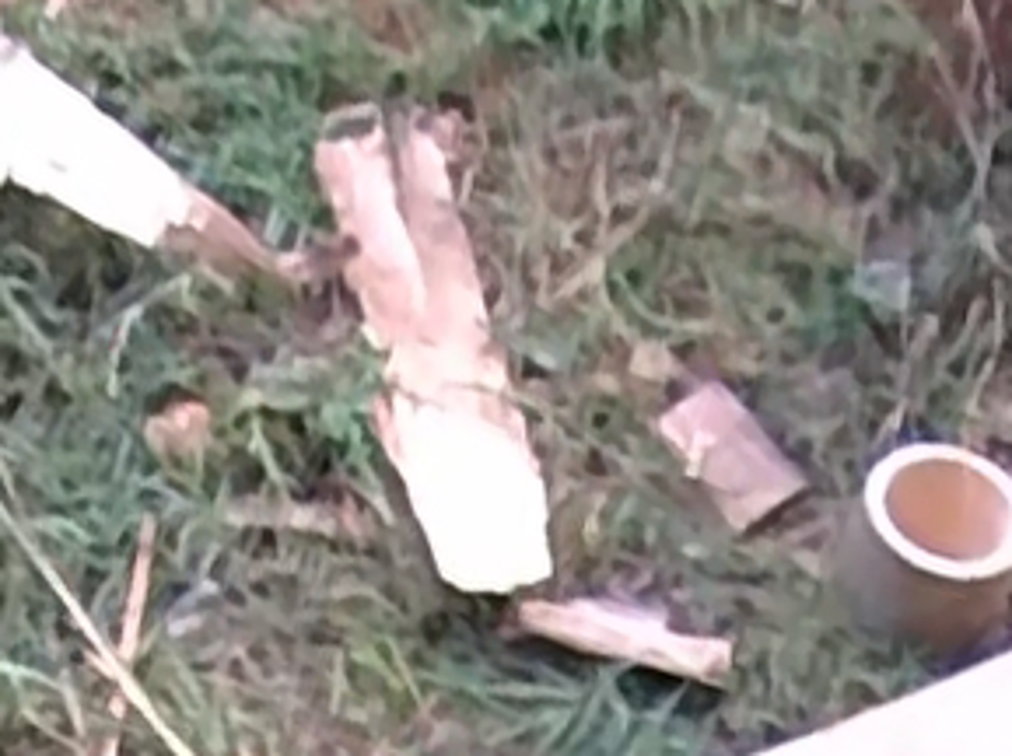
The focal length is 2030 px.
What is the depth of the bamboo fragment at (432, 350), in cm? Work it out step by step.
Edge pixels: (352, 107), (503, 597)
Physical span ~ 19.9 cm
Apparent span = sqrt((503 - 352)**2 + (597 - 107)**2) = 513 px
Distance = focal length * physical span / apparent span = 2030 * 19.9 / 513 = 78.7 cm
